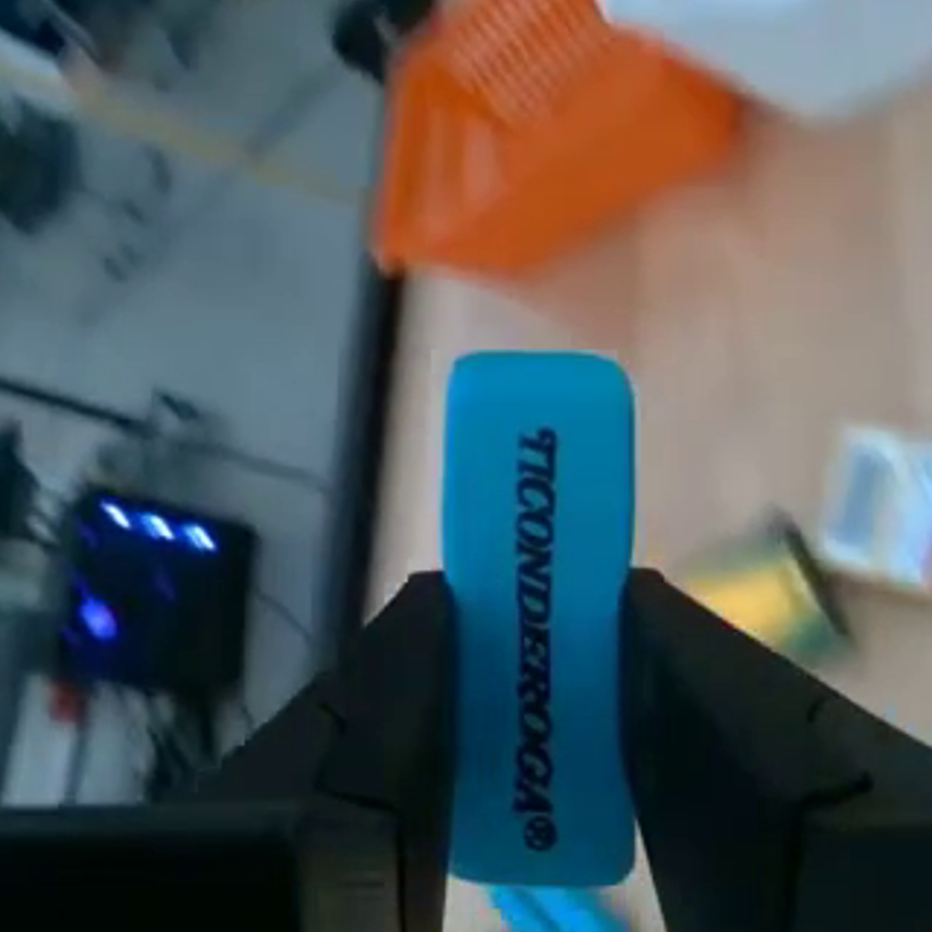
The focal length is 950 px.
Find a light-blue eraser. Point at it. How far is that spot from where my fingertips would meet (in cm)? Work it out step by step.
Where the fingertips would meet: pixel (526, 606), depth ≈ 11.0 cm
Light-blue eraser: pixel (540, 607), depth ≈ 10.1 cm
Ahead = object depth − fingertip depth = 10.1 − 11.0 = -0.9 cm
Right of the fingertips ≈ 0.1 cm
Down from the fingertips ≈ -0.1 cm
Total distance = √(ahead² + right² + down²) = √((-0.9)² + 0.1² + (-0.1)²) = 0.9 cm
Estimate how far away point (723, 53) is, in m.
0.26
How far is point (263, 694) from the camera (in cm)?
227.5
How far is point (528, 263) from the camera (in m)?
0.39
